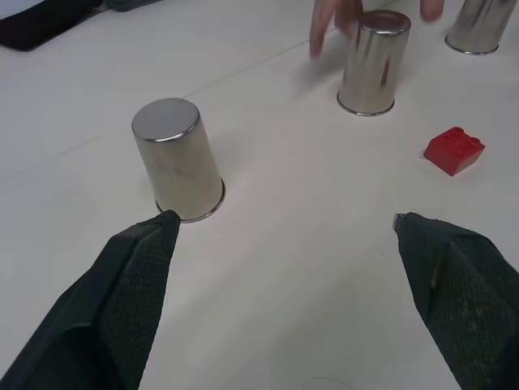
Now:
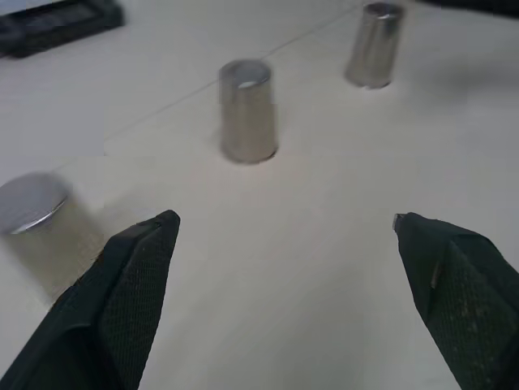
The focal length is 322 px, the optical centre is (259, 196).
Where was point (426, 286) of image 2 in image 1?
on the gripper
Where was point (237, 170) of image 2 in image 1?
[345, 115]
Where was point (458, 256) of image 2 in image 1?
on the gripper
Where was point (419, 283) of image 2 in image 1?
on the gripper
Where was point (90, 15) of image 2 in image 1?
out of view
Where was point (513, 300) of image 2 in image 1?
on the gripper
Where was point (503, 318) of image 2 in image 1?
on the gripper
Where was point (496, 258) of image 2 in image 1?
on the gripper
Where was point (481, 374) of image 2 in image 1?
on the gripper
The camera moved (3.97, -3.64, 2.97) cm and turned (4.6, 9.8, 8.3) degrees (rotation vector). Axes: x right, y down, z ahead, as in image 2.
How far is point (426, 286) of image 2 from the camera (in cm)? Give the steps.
Same point in image 1: it moves with the camera, so can't triangulate
Depth: about 8.1 cm
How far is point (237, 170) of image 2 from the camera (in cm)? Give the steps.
Same point in image 1: (345, 115)
Lens distortion: small
Corrected for the turn = (345, 115) rotated by (-4.6, -9.8, -8.3) degrees = (277, 137)
Parallax in x = 277 - 237 = 40 px
Pixels from centre = 277 - 259 = 18 px
Depth = (focal length * move right - pixels from centre * move ahead) / parallax = (322 * 3.97 - 18 * 2.97) / 40 = (1278.34 - 53.46) / 40 = 1224.88 / 40 = 30.6 cm
